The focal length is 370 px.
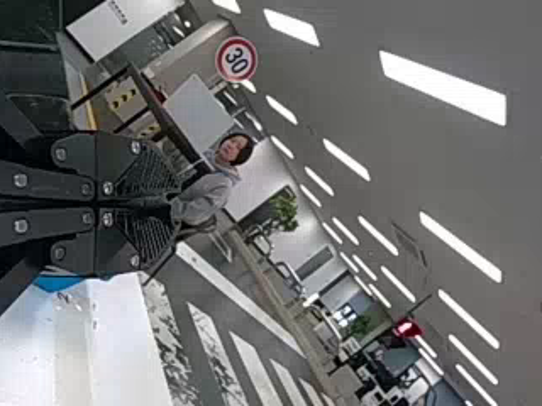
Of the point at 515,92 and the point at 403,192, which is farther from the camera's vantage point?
the point at 403,192

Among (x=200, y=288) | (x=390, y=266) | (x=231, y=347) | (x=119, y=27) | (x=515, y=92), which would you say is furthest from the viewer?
(x=390, y=266)

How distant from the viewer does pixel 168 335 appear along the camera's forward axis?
101.28 inches

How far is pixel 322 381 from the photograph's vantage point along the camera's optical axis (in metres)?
6.290

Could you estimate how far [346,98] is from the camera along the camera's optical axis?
4.388 m

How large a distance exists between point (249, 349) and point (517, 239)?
2899mm

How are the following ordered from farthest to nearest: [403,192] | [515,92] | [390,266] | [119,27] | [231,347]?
[390,266], [119,27], [403,192], [231,347], [515,92]

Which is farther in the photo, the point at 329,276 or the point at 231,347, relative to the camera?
the point at 329,276

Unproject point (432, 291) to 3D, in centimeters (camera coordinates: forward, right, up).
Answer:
(610.4, 276.5, -152.1)

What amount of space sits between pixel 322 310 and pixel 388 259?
1973 mm

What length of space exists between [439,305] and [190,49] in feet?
20.723

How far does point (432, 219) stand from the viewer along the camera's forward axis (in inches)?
174.09

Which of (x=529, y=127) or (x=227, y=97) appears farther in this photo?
(x=227, y=97)

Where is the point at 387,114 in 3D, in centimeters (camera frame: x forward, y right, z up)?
(380.0, 122.5, 94.0)

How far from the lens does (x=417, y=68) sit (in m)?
2.866

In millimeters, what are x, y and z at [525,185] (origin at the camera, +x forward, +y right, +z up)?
(2651, 1935, 136)

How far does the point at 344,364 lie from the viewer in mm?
6771

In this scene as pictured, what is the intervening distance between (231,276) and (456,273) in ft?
10.861

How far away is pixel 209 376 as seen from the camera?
2676 mm

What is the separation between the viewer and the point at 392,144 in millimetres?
4143

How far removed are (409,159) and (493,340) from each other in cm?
336.2

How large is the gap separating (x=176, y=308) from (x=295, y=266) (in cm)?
526.1

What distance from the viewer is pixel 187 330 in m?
2.896
